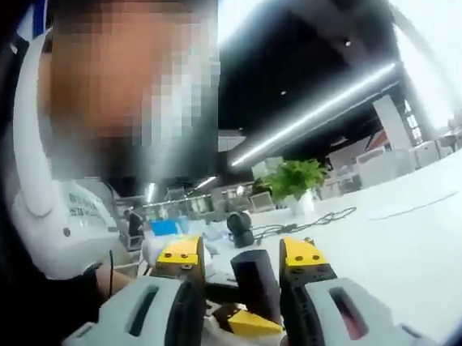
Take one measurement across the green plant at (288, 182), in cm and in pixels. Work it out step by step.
Real size: about 32.0 cm
Endpoints: (272, 194), (317, 162)
Size in pixels = sqrt((317 - 272)^2 + (194 - 162)^2) = 55 px
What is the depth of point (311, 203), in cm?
93.4
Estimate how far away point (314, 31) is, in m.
1.83
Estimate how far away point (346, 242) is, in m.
0.33
